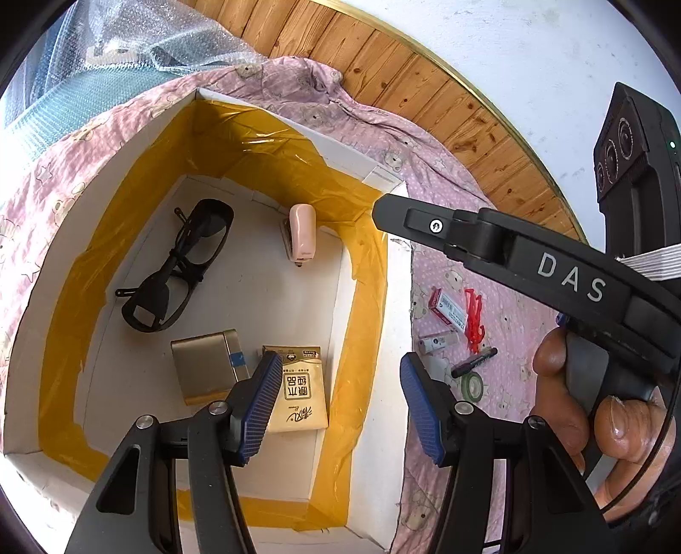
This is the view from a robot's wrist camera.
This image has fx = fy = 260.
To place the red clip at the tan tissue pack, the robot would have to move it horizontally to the left in the image.
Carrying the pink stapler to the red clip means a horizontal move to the right in the frame.
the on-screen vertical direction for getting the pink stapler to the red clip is down
